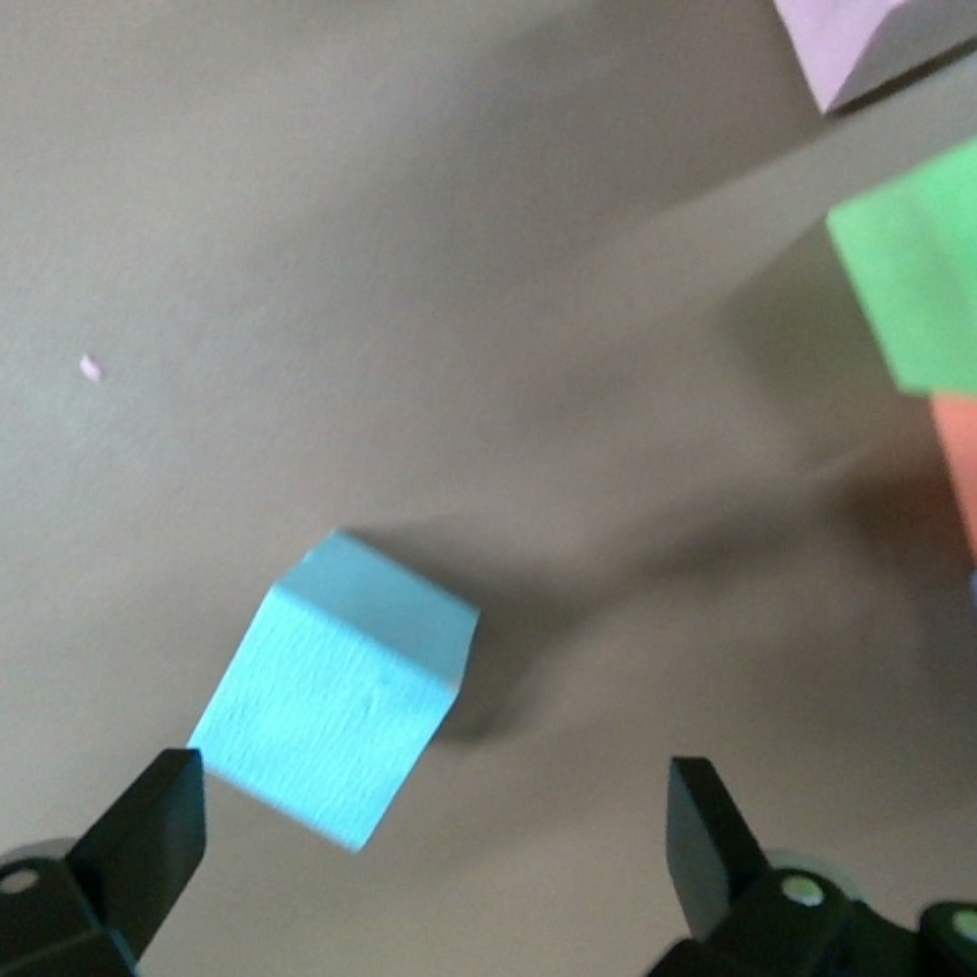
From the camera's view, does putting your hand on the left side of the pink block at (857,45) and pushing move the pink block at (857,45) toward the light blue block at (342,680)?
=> No.
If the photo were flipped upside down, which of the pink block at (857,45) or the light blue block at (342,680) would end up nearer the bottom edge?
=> The pink block.
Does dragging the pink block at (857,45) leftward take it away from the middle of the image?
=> No.
